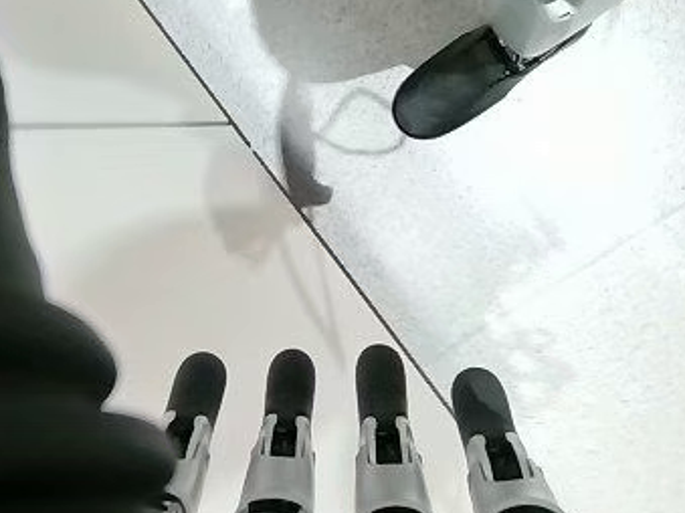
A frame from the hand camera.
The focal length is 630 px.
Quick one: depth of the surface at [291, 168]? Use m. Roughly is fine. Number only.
0.56

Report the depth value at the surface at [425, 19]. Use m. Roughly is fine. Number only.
0.52

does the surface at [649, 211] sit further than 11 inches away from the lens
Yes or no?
Yes.

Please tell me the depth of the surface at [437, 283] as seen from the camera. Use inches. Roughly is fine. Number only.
22

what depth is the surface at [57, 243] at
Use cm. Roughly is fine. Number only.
24

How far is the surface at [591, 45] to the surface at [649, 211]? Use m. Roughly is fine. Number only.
0.14

